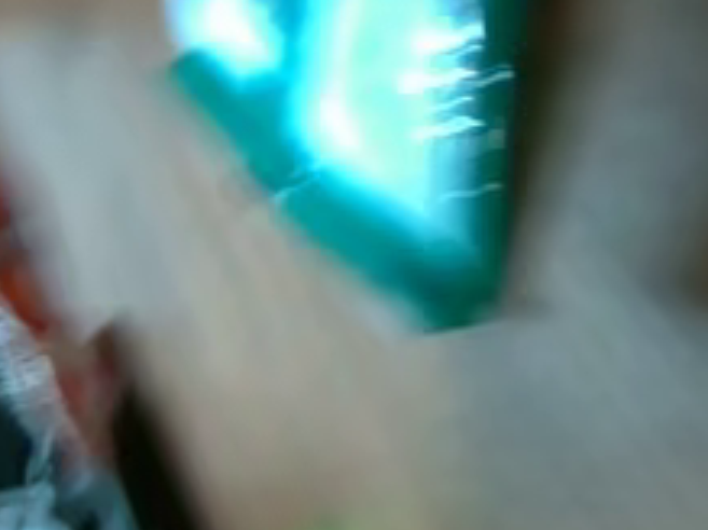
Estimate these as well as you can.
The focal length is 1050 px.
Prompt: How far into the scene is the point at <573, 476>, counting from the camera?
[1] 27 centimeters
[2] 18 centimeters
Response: 2

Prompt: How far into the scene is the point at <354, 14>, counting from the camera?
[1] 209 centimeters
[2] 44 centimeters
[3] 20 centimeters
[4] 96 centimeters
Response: 3

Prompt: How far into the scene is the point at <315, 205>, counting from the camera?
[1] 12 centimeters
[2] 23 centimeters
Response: 2

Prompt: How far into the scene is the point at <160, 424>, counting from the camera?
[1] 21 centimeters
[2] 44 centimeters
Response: 2

